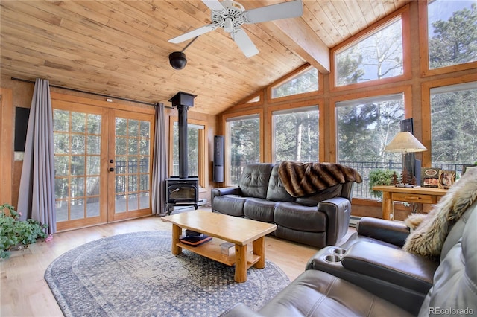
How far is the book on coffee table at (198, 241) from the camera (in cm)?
251.0
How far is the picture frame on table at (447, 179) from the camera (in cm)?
282.0
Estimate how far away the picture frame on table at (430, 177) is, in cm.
297.3
